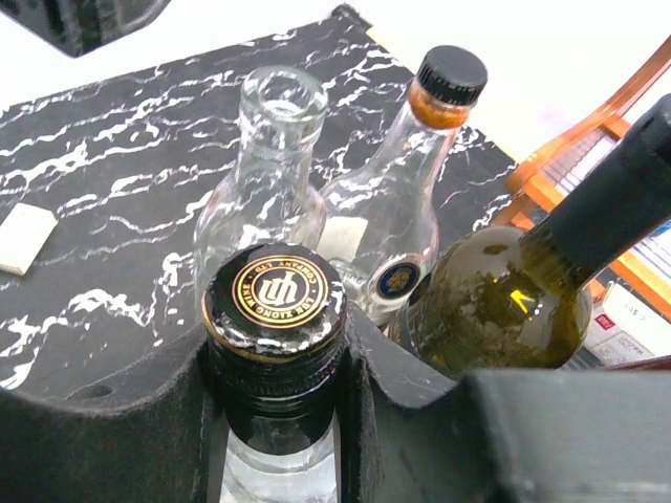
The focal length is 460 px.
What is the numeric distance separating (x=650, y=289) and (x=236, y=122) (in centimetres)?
41.0

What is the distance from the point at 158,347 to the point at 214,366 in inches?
10.91

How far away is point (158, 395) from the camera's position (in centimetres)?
6.8

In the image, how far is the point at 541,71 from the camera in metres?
0.542

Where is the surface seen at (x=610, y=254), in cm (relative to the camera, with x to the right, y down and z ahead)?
(9.6, 0.1, 16.3)

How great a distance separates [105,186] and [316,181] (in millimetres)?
207

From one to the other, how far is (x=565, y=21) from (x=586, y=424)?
58.3cm

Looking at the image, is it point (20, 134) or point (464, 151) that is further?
point (464, 151)

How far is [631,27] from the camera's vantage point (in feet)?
1.517

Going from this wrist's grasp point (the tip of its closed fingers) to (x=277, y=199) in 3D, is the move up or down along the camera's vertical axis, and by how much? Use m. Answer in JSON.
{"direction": "up", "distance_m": 0.040}

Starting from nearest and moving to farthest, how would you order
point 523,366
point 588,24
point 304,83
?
point 304,83, point 523,366, point 588,24

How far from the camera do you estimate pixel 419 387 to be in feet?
0.251

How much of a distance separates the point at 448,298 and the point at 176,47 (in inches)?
19.80

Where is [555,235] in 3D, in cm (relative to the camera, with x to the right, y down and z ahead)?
(8.2, -0.6, 17.5)

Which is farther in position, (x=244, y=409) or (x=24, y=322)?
(x=24, y=322)

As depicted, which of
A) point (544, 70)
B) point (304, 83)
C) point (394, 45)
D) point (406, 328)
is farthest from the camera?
point (394, 45)

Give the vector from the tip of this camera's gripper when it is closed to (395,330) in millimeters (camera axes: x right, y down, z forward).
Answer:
(49, 25, 108)

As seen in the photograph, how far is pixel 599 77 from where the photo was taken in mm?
501

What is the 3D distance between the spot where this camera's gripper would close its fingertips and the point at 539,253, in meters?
0.104

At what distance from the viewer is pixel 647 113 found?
14.0 cm

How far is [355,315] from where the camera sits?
0.405ft

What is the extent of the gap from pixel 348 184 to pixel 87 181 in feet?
0.951

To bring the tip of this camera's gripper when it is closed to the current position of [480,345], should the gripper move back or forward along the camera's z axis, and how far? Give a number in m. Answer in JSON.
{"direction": "forward", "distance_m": 0.054}

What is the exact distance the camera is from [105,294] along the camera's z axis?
1.180 feet

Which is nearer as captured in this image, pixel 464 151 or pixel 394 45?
pixel 464 151

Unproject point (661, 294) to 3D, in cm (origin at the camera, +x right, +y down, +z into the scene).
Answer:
(19.3, 2.6, 27.8)

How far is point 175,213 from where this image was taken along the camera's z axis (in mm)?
419
